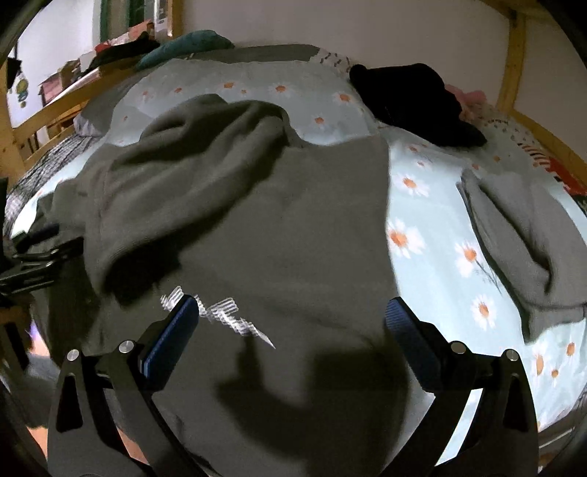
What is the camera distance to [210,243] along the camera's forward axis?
0.662 feet

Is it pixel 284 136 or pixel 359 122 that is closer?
pixel 284 136

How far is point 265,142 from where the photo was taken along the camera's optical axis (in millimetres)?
266

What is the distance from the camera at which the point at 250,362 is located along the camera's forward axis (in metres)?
0.150

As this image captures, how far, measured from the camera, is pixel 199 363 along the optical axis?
5.86 inches

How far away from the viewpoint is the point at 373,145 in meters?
0.296

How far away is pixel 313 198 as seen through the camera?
24.6 cm

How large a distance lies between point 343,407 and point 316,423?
0.023 m

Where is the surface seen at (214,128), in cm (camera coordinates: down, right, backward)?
(-14.6, -10.4, -26.2)

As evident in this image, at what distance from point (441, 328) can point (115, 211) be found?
1.097 feet

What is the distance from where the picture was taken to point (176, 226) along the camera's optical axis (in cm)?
18.1

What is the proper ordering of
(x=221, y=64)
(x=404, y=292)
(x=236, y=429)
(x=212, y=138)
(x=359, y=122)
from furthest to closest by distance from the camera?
(x=221, y=64)
(x=359, y=122)
(x=212, y=138)
(x=404, y=292)
(x=236, y=429)

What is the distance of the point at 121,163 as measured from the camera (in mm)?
219

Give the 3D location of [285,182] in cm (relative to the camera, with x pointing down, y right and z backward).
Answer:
(-6.5, -0.9, -25.6)

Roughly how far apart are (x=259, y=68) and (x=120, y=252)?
67.7 cm

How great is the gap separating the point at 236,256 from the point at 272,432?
15.1 cm

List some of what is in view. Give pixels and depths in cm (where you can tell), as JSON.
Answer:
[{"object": "black garment", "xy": [415, 103], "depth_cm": 48.9}, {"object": "sweatshirt", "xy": [294, 220], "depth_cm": 22.4}, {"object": "daisy bedsheet", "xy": [422, 206], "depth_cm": 26.9}, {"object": "smaller grey garment", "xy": [521, 235]}, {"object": "sleeve", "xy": [191, 154], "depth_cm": 25.1}]

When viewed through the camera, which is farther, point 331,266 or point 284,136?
point 284,136
